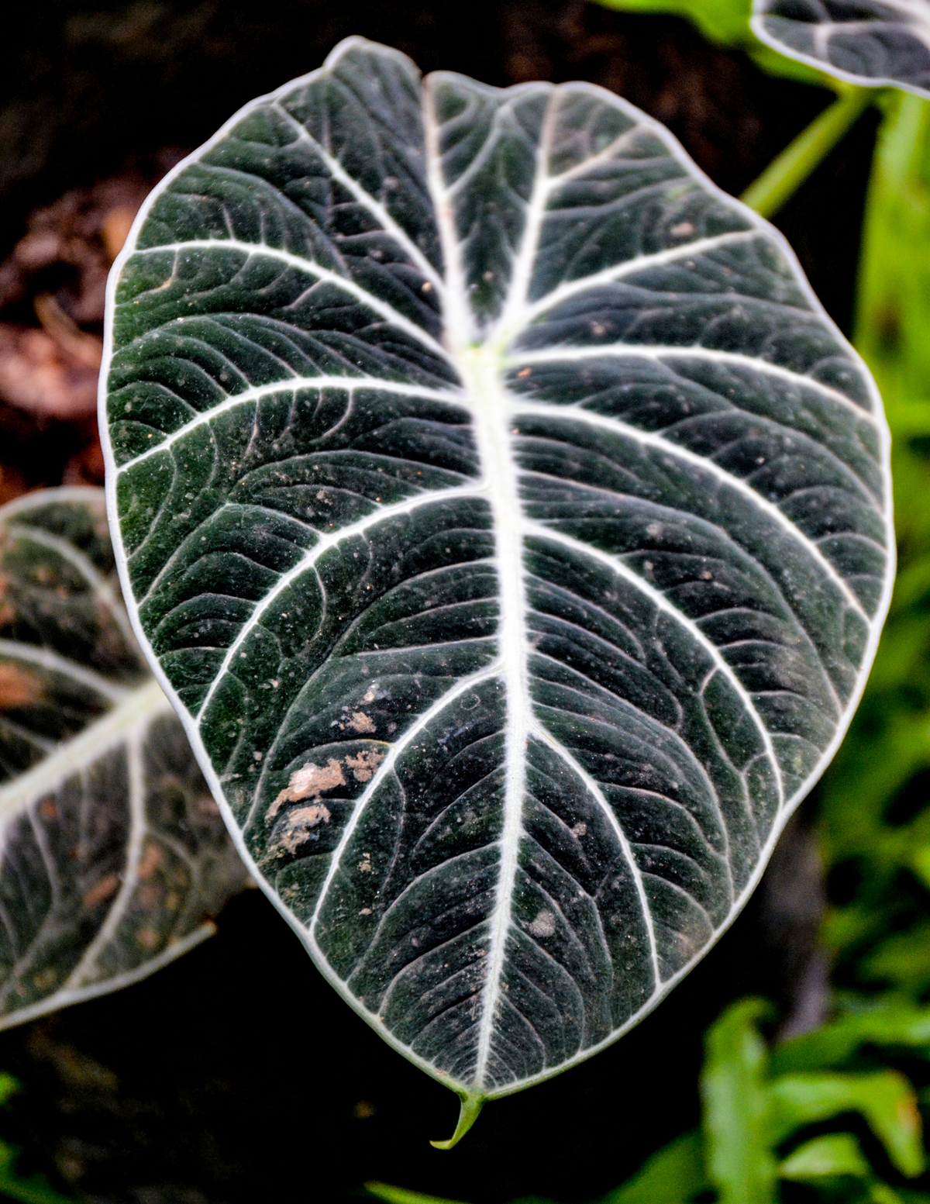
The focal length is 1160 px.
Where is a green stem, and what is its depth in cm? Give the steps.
Position in the image: (806, 152)
Edge pixels: (752, 208), (869, 88)
Span in pixels = √((869 - 752)² + (208 - 88)²) = 168 px
Physical span ≈ 2.9 cm
Depth = focal length × physical span / span in pixels = 1160 × 2.9 / 168 = 20.0 cm
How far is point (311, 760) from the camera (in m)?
0.11
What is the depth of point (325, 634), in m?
0.12
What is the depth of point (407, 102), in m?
0.15
